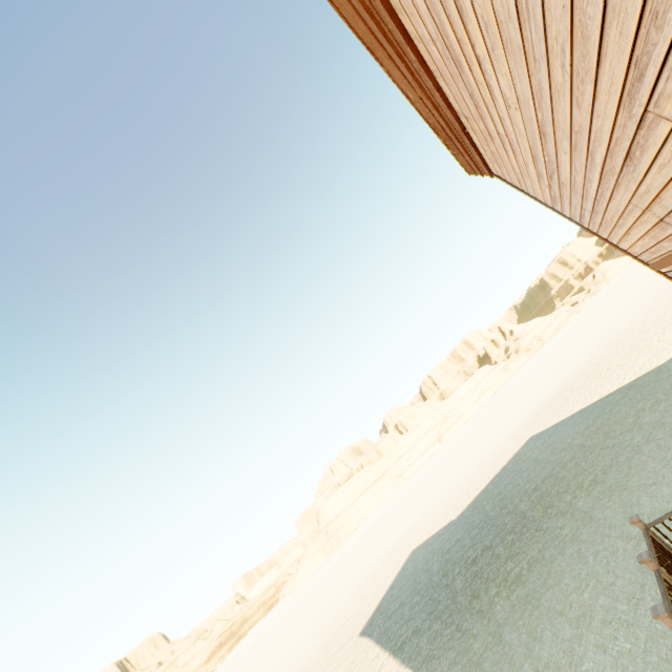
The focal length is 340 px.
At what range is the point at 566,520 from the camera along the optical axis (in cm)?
953

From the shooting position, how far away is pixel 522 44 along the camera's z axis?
2.10 meters

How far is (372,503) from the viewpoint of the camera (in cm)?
7806

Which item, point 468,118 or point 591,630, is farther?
point 591,630

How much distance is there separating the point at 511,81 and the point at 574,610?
29.4 ft

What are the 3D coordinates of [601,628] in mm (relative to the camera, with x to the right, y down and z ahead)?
(4546, 5014, 5762)

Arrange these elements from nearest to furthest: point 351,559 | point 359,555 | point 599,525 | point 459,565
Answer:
point 599,525 < point 459,565 < point 359,555 < point 351,559

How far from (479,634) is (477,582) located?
2593 millimetres

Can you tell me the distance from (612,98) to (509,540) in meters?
13.2

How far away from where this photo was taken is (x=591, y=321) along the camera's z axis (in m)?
48.5

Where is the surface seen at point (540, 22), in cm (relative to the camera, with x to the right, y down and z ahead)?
(111, -170, 182)

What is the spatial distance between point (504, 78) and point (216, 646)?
101037 mm

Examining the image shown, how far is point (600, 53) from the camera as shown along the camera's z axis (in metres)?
1.75

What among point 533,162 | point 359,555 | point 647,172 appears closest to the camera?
point 647,172

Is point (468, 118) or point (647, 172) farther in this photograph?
point (468, 118)

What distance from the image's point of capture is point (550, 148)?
3383 millimetres

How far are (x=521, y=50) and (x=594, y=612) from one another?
8.70m

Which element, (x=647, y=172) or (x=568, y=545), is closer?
(x=647, y=172)

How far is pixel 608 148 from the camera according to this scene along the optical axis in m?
2.63

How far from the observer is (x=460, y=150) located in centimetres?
559

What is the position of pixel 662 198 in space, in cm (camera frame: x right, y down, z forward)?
(276, -116, 284)

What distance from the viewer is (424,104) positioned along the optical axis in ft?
14.0

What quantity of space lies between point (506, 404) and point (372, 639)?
4099 centimetres
